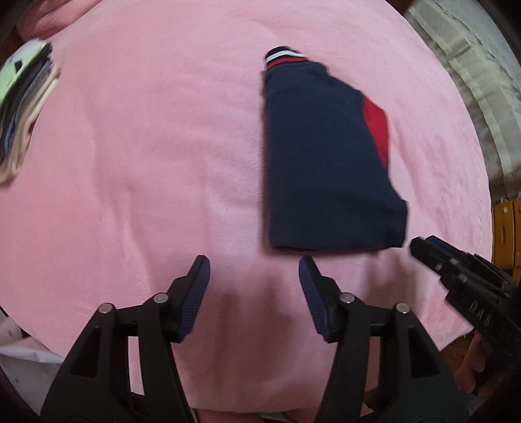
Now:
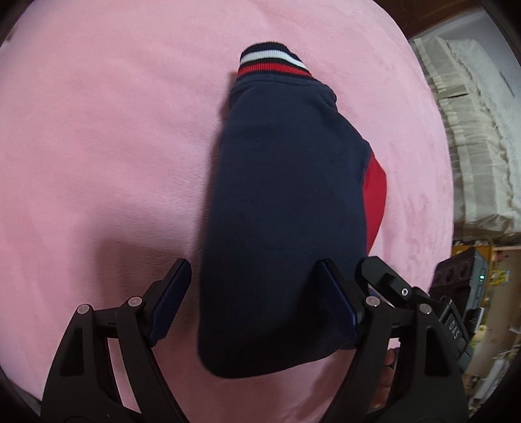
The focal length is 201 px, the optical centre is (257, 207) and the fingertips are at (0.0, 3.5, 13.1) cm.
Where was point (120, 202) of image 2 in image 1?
[210, 147]
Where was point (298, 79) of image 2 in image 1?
[300, 63]
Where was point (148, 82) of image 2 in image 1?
[212, 83]
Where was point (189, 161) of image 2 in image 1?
[249, 121]
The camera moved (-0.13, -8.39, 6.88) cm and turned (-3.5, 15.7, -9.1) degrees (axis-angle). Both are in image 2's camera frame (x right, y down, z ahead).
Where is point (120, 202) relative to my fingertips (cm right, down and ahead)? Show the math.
Same point in image 1: (210, 147)
Lens distortion: noticeable, but triangulation still works here
With the camera's turn undone = (210, 147) rotated by (3.5, -15.7, 9.1) degrees = (158, 114)
Parallax in y = 114 - 202 = -88 px
Pixels from centre = 114 - 207 = -93 px
Depth = (focal length * move down - pixels from centre * move ahead) / parallax = (201 * (-8.39) - (-93) * 6.88) / (-88) = (-1686.39 - (-639.84)) / (-88) = -1046.55 / (-88) = 11.9 cm
Right of the camera: about -9.6 cm
Down from the camera: about -0.4 cm
Offset = (right, down, depth) - fingertips = (-9.6, -0.4, 11.9) - (0.0, 3.5, 13.1) = (-9.6, -3.9, -1.2) cm
Between the fingers? no
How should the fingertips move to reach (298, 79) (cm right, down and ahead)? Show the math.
Same point in image 1: (300, 63)
Lens distortion: too large to triangulate
Estimated depth: about 13.2 cm
Right of the camera: about 3.3 cm
Down from the camera: about -10.0 cm
Offset = (right, down, depth) - fingertips = (3.3, -10.0, 13.2) - (0.0, 3.5, 13.1) = (3.3, -13.5, 0.1) cm
Between the fingers? no
